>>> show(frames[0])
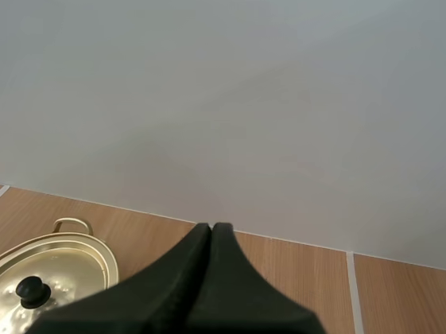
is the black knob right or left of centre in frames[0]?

left

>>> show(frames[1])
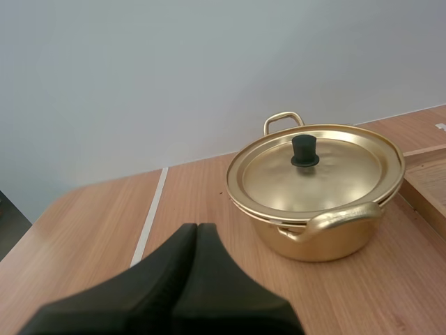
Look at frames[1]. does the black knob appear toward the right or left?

right

